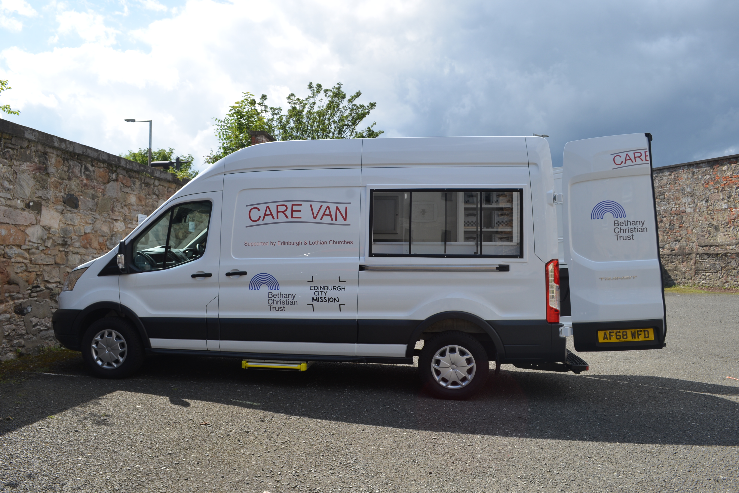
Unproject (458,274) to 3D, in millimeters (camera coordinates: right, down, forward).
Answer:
(867, 268, 4754)

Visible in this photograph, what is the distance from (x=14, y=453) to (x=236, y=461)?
5.19 feet

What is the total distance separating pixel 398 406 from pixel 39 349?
16.8 feet

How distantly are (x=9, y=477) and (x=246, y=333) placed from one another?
2.28m

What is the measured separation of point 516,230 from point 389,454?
2389mm

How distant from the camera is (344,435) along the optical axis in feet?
12.6

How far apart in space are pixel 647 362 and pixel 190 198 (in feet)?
20.8

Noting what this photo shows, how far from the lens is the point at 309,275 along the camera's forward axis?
16.2ft

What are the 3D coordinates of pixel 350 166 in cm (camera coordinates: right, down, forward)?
(-19, -81, 499)

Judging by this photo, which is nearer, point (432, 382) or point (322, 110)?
point (432, 382)

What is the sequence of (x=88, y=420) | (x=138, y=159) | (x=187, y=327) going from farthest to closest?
(x=138, y=159) > (x=187, y=327) > (x=88, y=420)

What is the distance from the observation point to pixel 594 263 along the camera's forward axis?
16.4 feet

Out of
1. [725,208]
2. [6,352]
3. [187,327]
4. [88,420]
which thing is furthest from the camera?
[725,208]

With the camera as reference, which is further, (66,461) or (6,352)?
(6,352)

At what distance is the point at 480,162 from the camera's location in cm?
481

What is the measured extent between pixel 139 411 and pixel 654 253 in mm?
5082

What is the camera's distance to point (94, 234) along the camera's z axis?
25.0 feet

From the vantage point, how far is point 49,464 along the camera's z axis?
3.28 metres

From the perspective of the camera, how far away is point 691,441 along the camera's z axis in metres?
3.82

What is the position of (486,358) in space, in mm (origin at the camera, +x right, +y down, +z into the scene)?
(1121, 1078, 4711)

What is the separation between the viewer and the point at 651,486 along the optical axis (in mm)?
3066

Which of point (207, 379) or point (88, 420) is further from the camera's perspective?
point (207, 379)

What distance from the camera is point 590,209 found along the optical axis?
16.6 ft
